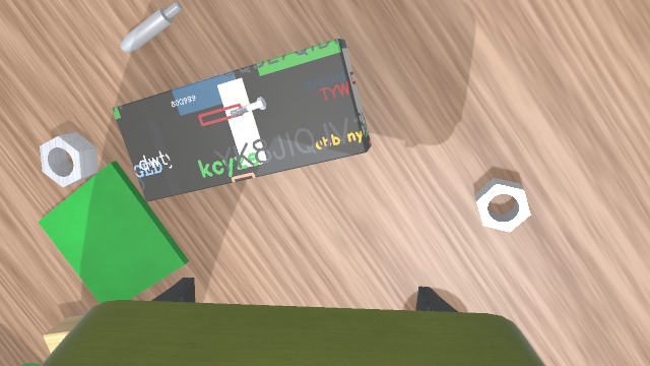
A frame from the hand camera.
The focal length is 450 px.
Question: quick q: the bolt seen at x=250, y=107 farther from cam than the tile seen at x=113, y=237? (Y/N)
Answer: N

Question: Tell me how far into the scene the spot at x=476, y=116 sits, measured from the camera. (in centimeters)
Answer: about 25 cm

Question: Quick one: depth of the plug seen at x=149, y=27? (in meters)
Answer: about 0.28 m

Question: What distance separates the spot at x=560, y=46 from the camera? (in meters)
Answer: about 0.23 m

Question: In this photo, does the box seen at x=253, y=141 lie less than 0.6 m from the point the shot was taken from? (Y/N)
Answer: Y

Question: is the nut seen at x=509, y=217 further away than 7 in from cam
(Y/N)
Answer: Y

